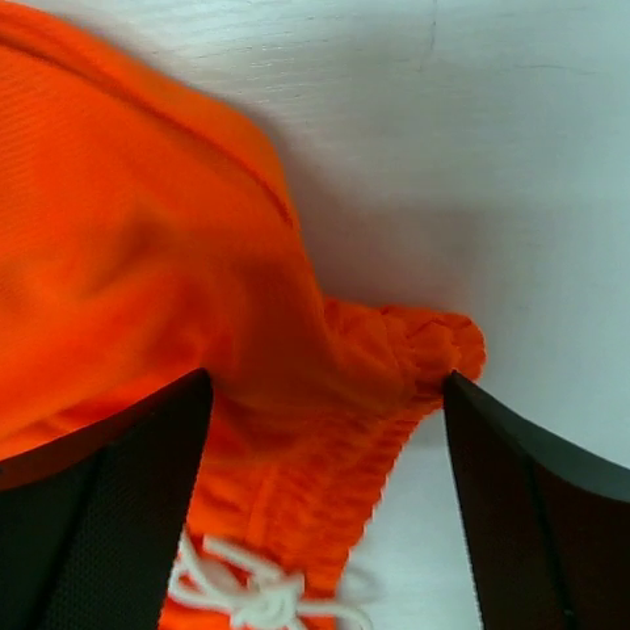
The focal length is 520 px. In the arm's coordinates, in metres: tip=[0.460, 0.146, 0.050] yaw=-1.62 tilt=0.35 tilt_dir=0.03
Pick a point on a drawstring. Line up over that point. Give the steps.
Drawstring: at (269, 604)
Going straight down, the gripper lands at: (325, 380)
Error right in the image ≈ -0.024 m
Error up in the image ≈ -0.120 m
Image right, in the arm's axes = (cos(yaw), sin(yaw)) = (cos(-1.62), sin(-1.62)) = (-0.049, -0.999)
Image up, in the arm's axes = (-sin(yaw), cos(yaw)) = (0.999, -0.049)
Move = error right × image right + error up × image up = -0.024 × (-0.049, -0.999) + (-0.120) × (0.999, -0.049) = (-0.119, 0.030) m
New position = tip + move = (0.460, 0.146) + (-0.119, 0.030) = (0.341, 0.176) m
Length of the move = √((-0.119)² + 0.030²) = 0.123 m
Lined up already (within 0.02 m)? 0.123 ≥ 0.02, so no
